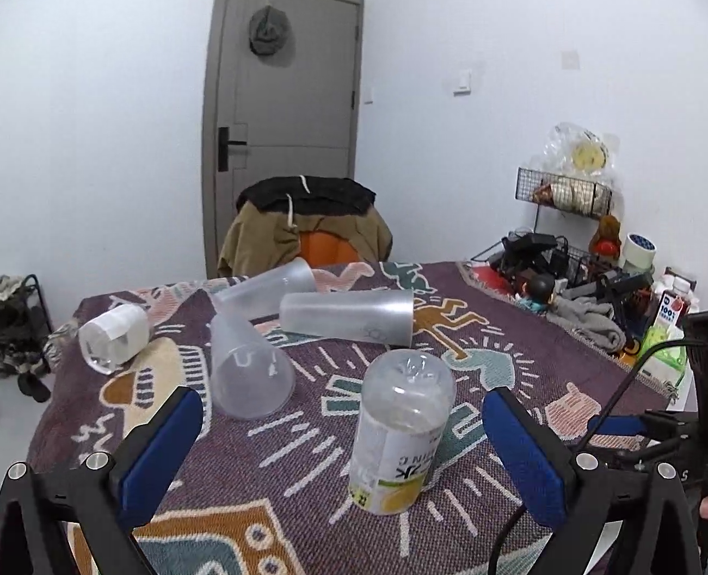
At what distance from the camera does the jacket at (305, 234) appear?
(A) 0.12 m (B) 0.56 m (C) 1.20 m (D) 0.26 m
C
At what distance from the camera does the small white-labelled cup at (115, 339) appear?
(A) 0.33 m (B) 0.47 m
A
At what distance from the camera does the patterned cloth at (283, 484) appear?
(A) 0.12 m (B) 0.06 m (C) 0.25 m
C
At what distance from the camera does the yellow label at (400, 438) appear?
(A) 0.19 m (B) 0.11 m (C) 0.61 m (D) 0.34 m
A
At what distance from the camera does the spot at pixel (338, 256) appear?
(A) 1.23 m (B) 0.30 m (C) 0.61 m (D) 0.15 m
A
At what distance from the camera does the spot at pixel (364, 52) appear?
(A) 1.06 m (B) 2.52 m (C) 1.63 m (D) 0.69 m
C
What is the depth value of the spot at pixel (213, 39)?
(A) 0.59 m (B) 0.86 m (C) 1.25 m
C
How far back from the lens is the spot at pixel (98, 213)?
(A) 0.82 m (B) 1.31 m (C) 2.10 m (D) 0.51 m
B
